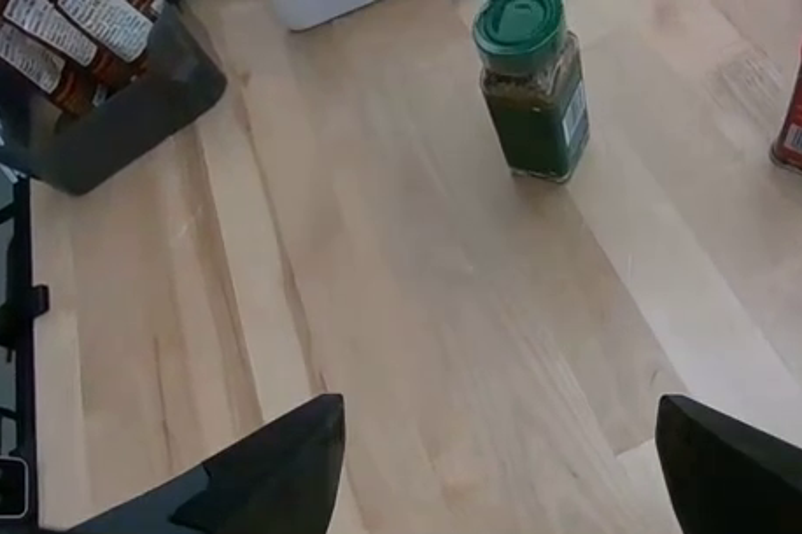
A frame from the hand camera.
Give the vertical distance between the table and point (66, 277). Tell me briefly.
It's 0.0 in up.
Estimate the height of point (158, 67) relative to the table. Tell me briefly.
Its height is 2.1 in.
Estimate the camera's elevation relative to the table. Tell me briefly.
It's 12.1 in up.
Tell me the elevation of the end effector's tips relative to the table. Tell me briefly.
The drop is 7.9 in.
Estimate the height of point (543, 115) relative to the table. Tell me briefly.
It's 2.5 in up.
